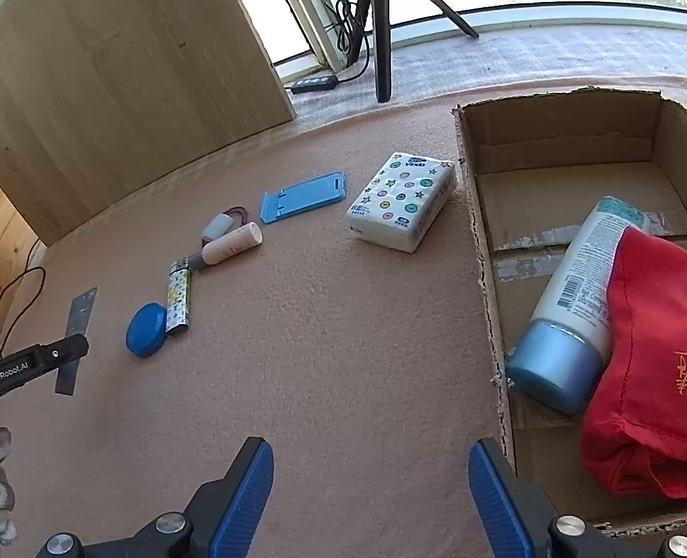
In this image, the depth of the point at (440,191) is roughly 10.6 in.
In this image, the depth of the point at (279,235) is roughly 13.3 in.
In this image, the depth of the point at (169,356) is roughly 12.1 in.
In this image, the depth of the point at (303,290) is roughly 11.4 in.
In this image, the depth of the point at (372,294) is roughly 10.4 in.
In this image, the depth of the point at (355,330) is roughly 10.0 in.
